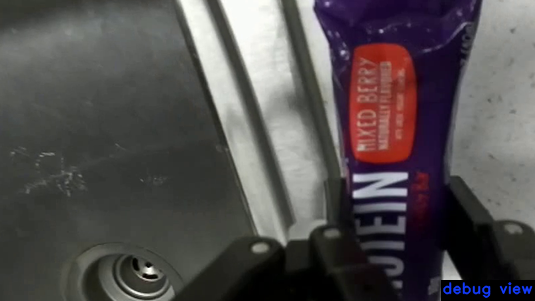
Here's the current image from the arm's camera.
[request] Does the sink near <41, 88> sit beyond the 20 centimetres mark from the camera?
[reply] Yep
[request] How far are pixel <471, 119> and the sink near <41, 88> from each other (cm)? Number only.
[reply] 31.2
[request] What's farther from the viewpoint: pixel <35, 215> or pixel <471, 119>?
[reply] pixel <35, 215>
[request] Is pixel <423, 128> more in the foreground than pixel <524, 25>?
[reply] Yep
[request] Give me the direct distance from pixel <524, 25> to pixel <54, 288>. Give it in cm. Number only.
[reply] 43.6
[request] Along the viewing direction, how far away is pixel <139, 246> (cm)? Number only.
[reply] 43.1
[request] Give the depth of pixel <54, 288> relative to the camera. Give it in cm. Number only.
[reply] 45.8
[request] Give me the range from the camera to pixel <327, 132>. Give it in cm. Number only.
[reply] 22.9
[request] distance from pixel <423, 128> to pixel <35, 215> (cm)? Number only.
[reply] 38.3
